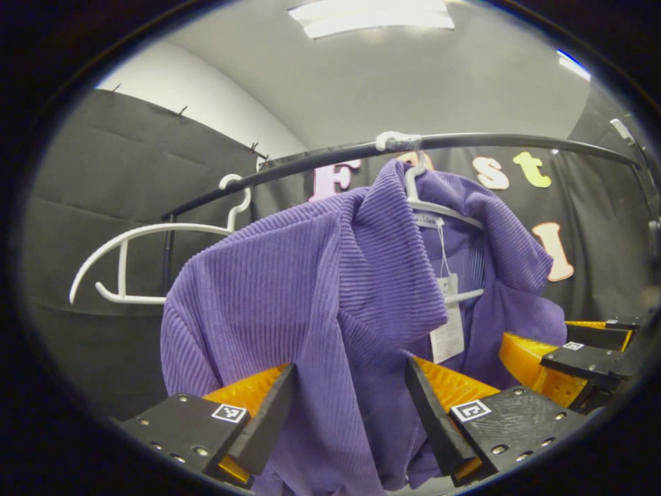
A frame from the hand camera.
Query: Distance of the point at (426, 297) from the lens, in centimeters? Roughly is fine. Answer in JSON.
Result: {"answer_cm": 12}
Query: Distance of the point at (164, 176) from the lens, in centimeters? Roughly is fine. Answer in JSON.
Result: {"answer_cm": 71}
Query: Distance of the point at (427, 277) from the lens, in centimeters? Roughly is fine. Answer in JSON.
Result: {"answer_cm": 12}
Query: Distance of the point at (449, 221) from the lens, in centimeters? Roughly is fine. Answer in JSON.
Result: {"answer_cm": 20}
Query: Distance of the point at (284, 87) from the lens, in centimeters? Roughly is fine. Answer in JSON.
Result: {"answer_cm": 154}
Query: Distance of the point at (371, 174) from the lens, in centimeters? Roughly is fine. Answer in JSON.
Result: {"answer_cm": 103}
